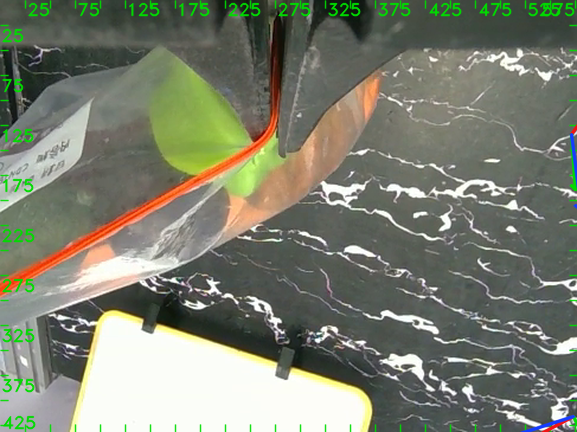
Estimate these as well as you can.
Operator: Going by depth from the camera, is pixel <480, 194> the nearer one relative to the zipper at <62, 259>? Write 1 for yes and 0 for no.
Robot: 0
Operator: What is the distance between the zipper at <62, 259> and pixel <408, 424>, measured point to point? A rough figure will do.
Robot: The real-world distance between the zipper at <62, 259> and pixel <408, 424> is approximately 46cm.
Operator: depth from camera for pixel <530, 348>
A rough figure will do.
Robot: The camera is separated from pixel <530, 348> by 44cm.
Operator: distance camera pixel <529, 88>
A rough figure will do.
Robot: Pixel <529, 88> is at a depth of 34cm.
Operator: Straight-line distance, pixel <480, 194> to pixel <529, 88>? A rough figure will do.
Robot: As the crow flies, pixel <480, 194> to pixel <529, 88> is 8cm.
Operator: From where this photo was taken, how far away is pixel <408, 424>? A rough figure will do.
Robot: The depth at pixel <408, 424> is 54cm.
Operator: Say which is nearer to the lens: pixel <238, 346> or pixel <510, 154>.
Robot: Between pixel <238, 346> and pixel <510, 154>, the one closer to the camera is pixel <510, 154>.
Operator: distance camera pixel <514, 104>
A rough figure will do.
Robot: Measured from the camera, pixel <514, 104> is 35cm away.
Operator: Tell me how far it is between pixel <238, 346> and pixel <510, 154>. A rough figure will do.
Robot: In the real scene, pixel <238, 346> and pixel <510, 154> are separated by 33cm, point to point.
